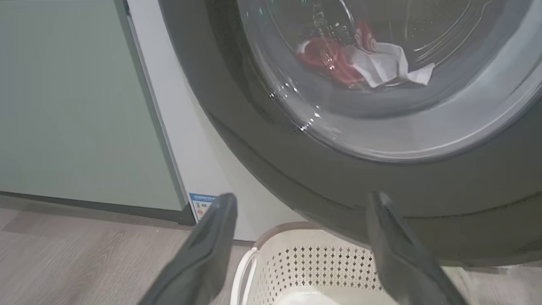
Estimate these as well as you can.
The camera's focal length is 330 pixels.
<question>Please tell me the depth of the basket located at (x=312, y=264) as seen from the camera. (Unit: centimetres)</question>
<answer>Its depth is about 56.1 cm.</answer>
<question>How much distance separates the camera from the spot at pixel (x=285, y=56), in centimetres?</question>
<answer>The camera is 47.4 cm from the spot at pixel (x=285, y=56).</answer>
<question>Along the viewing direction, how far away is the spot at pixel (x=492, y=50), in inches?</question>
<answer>I'd say 14.6 in.</answer>
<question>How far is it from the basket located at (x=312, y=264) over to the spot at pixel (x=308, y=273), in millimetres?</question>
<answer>Roughly 23 mm.</answer>
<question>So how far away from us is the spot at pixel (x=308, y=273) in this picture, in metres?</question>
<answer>The camera is 0.571 m from the spot at pixel (x=308, y=273).</answer>
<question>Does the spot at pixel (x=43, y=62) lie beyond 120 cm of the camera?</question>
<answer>no</answer>
